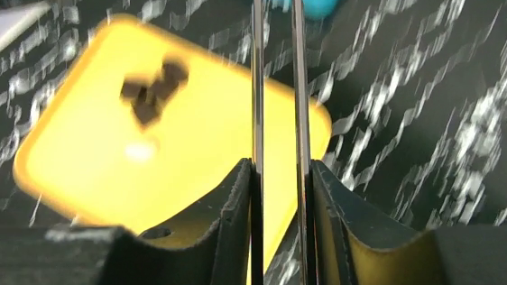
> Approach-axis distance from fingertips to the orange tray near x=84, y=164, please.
138mm.
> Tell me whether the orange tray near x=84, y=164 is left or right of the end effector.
Left.
